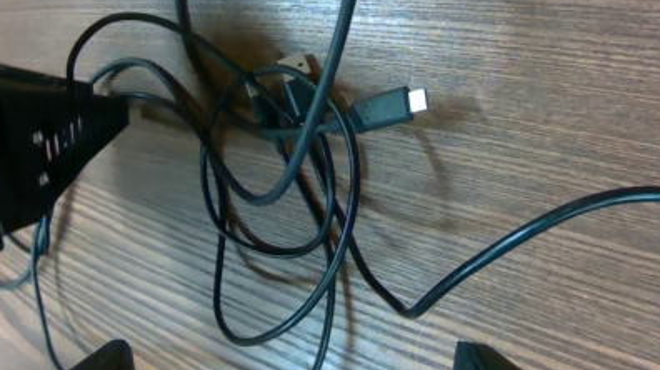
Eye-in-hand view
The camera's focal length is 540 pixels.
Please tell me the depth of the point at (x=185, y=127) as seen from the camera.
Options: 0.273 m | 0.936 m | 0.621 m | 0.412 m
0.273 m
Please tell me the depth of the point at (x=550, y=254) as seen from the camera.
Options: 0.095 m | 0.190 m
0.190 m
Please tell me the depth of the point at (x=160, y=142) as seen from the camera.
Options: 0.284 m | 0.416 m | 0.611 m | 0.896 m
0.284 m
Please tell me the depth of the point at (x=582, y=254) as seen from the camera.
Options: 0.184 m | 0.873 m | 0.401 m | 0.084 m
0.184 m
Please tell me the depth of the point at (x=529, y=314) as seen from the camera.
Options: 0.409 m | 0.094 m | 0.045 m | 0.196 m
0.196 m
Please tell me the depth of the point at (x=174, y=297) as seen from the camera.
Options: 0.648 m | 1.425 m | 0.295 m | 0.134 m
0.295 m
